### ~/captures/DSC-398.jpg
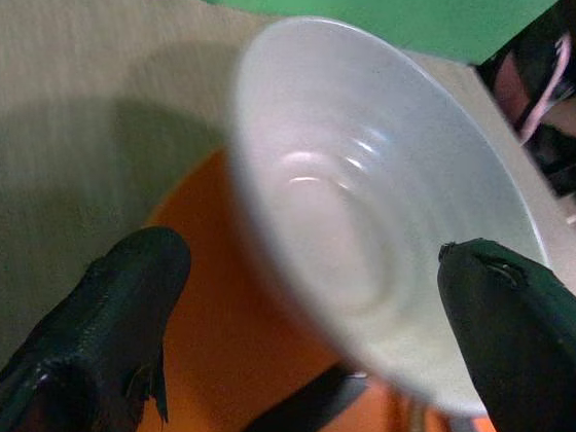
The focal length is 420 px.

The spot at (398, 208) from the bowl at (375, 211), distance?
Approx. 1.1 cm.

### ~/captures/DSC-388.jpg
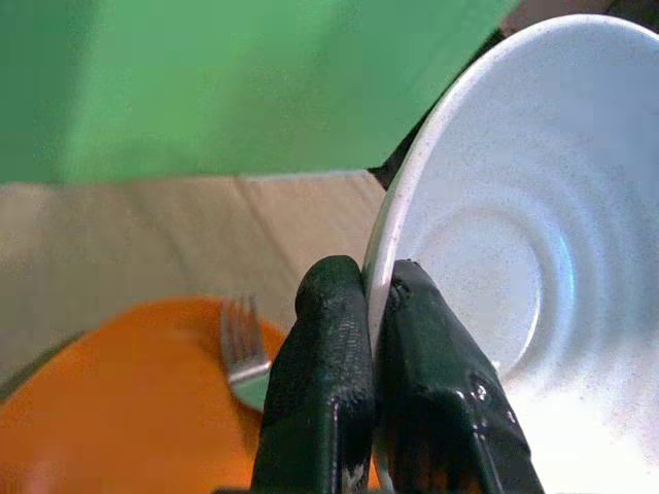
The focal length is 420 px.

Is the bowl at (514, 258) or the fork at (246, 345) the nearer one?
The bowl.

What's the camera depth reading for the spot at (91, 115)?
Approx. 22.8 cm.

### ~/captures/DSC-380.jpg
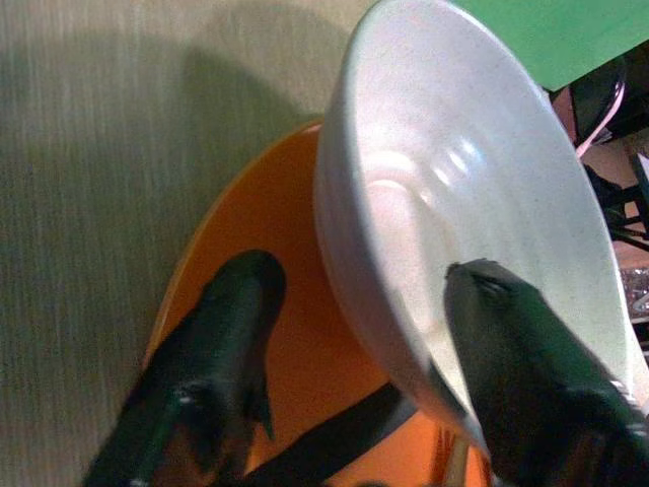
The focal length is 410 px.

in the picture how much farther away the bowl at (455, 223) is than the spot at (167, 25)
Approx. 3.7 cm.

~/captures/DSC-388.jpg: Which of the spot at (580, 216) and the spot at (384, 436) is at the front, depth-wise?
The spot at (384, 436).

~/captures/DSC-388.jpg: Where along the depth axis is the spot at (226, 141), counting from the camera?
Approx. 31.4 cm.

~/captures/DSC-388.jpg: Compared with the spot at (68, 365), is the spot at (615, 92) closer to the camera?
Yes.

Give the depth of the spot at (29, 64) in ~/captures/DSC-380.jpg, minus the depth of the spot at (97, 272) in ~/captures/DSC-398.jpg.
4.7 cm.

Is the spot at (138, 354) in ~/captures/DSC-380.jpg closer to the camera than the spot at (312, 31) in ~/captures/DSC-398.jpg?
Yes.

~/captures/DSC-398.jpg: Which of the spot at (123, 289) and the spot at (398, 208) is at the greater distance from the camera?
The spot at (398, 208).

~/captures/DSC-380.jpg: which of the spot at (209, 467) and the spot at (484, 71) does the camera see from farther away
The spot at (484, 71).

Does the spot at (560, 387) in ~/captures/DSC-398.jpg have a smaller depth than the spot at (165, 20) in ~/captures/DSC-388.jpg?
Yes.

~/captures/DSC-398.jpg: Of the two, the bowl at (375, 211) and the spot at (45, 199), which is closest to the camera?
The spot at (45, 199).

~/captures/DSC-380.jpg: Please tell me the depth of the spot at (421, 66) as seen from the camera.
Approx. 15.5 cm.

